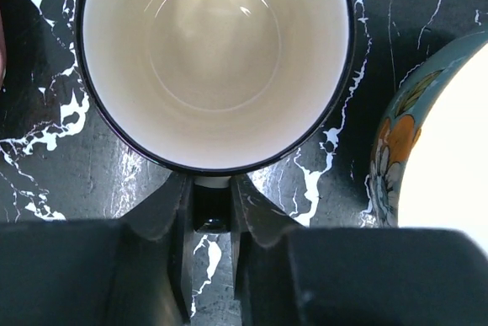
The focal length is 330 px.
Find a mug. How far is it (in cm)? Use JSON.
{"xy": [215, 26], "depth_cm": 15.0}
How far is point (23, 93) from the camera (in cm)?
19.1
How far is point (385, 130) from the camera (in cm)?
15.1
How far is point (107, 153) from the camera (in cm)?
19.8
